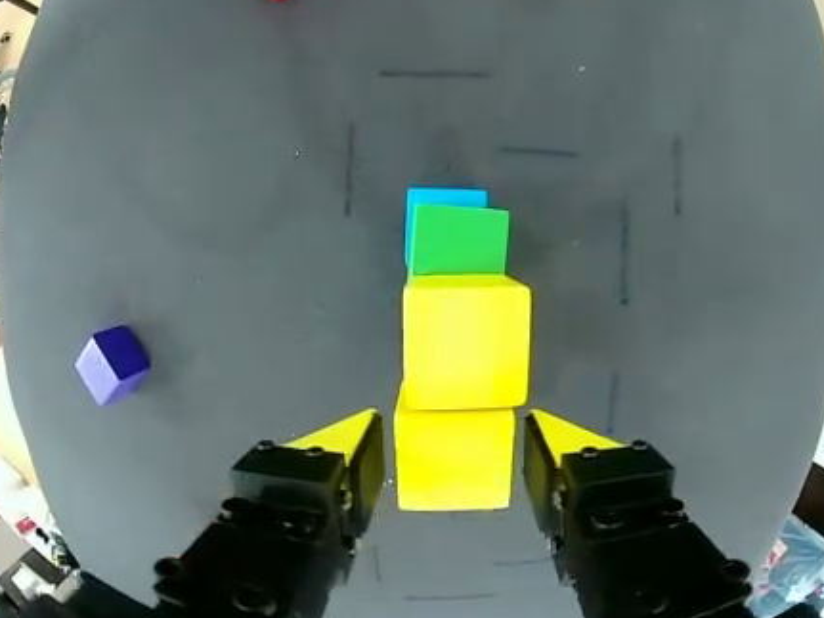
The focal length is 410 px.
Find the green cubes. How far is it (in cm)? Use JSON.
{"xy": [459, 238], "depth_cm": 11.7}
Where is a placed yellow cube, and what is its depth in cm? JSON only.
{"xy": [467, 335], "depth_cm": 8.9}
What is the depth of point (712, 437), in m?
0.19
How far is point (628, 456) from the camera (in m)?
0.08
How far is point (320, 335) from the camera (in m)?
0.17
